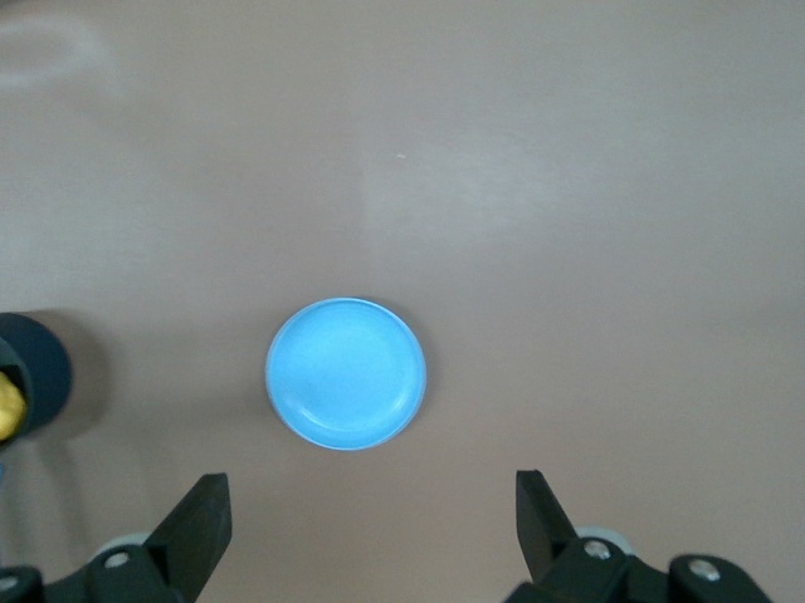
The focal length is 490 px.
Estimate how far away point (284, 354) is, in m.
0.61
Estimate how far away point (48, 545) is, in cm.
65.5
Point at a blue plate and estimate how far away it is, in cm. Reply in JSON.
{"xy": [345, 364], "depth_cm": 62.3}
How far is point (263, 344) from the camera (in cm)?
62.7
